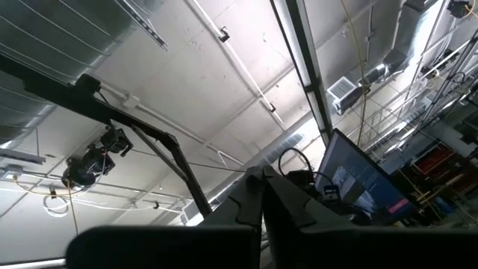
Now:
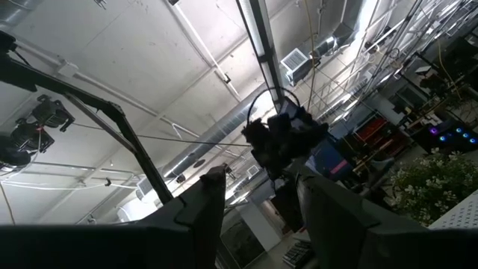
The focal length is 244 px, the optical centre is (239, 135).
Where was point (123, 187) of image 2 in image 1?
[169, 210]
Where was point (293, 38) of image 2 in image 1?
[340, 66]
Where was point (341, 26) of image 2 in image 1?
[393, 52]
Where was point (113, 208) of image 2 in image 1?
hidden
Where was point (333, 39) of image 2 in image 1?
[384, 66]
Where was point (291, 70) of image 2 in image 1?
[338, 99]
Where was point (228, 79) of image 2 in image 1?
[273, 108]
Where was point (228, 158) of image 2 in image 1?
hidden
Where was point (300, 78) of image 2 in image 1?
[348, 107]
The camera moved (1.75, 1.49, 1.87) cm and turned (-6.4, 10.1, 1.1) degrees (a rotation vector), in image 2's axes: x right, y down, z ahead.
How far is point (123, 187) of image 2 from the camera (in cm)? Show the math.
Match in image 1: (169, 210)
Lens distortion: small
Without the rotation = (169, 210) rotated by (6.4, -10.1, -1.1) degrees = (124, 187)
Parallax in x = 124 - 123 = 1 px, too small to triangulate
Estimated depth ≈ 395.0 cm
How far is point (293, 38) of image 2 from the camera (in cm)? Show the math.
Match in image 1: (340, 66)
Lens distortion: small
Without the rotation = (340, 66) rotated by (6.4, -10.1, -1.1) degrees = (294, 39)
Parallax in x = 294 - 293 = 1 px, too small to triangulate
Estimated depth ≈ 355.4 cm
